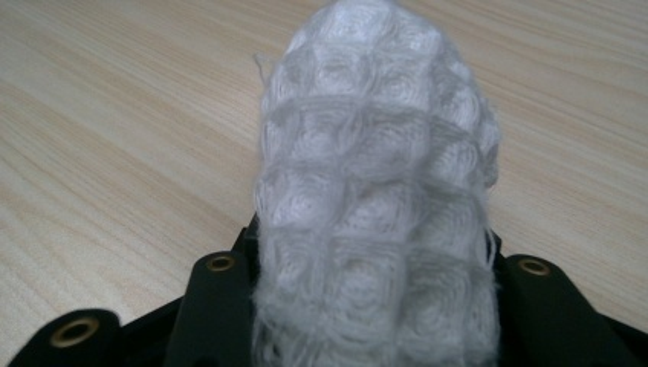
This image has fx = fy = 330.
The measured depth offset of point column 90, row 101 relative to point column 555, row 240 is 2.2cm.
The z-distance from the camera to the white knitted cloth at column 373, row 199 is 6.5cm.
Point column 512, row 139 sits 14.2cm from the camera.
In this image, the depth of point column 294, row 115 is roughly 7.6cm.
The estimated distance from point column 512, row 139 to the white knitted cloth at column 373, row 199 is 10.8cm.
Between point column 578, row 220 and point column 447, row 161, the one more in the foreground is point column 447, row 161.
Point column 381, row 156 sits 6.8cm from the camera.
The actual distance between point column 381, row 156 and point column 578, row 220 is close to 10.7cm.
